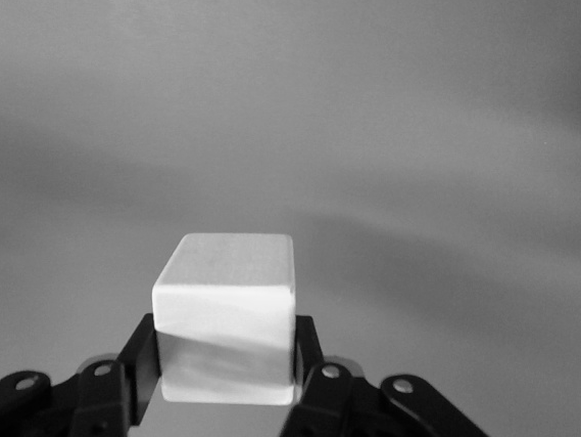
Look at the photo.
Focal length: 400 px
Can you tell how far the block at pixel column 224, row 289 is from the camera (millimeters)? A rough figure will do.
132
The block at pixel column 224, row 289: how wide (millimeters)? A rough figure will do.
49
